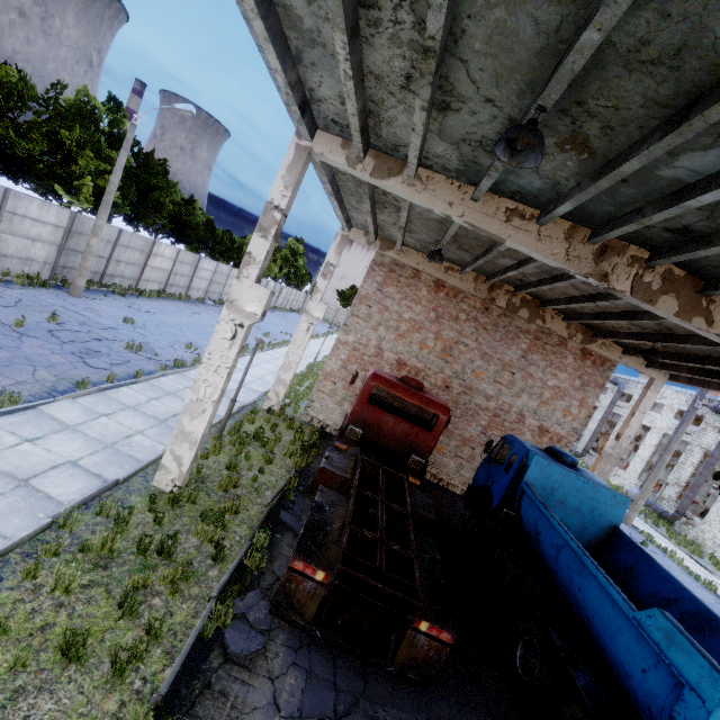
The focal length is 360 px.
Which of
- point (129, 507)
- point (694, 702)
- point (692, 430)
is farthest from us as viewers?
point (692, 430)

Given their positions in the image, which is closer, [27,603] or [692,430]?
[27,603]

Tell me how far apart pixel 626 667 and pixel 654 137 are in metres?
7.13

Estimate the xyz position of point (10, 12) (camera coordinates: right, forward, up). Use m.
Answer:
(-66.89, 68.94, 66.46)

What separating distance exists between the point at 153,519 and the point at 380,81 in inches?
322

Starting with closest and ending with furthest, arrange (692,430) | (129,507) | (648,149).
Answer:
(648,149), (129,507), (692,430)

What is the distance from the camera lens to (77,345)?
41.1 feet

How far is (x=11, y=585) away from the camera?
190 inches

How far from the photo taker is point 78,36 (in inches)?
2982

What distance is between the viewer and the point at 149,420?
1012cm

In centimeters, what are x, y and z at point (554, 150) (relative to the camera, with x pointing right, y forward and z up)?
(261, 484, 282)

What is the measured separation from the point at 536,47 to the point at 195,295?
1271 inches

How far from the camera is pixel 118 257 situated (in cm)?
2128

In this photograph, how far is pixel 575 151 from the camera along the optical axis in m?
4.70

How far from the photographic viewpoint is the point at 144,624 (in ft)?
16.3

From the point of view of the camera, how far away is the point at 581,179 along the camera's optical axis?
5.27 meters

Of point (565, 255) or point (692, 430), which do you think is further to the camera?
point (692, 430)

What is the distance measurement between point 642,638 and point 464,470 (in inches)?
396

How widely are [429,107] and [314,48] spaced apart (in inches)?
65.5

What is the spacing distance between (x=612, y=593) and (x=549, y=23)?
7.58 m

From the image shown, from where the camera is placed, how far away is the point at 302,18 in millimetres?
4191

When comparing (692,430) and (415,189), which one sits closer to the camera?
(415,189)

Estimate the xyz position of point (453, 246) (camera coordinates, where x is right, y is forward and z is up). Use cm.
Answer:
(296, 1134, 356)
